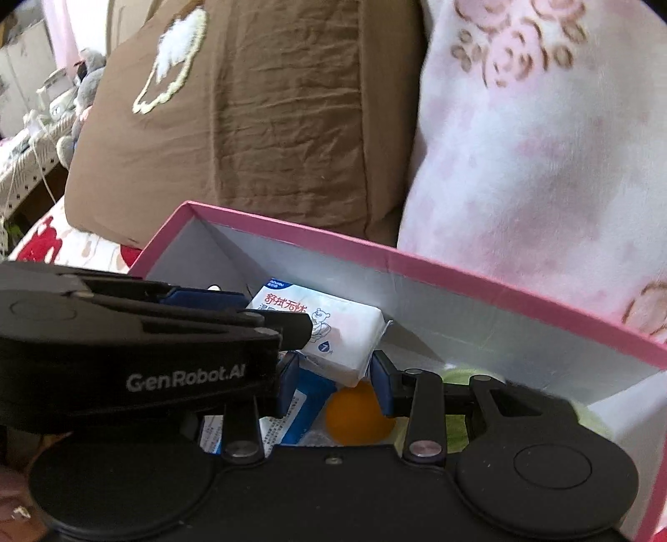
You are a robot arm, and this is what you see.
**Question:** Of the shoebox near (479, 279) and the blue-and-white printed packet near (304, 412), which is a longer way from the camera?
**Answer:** Of the shoebox near (479, 279) and the blue-and-white printed packet near (304, 412), the one with the larger depth is the blue-and-white printed packet.

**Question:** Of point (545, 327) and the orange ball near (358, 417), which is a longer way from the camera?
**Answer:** Of point (545, 327) and the orange ball near (358, 417), the one with the larger depth is the orange ball near (358, 417).

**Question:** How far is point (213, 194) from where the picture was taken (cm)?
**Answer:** Point (213, 194) is at a depth of 18.9 cm.

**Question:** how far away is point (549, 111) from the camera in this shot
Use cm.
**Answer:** The distance between the lens and point (549, 111) is 7.8 cm.

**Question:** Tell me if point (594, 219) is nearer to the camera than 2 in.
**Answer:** no

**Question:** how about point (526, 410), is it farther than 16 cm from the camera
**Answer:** no

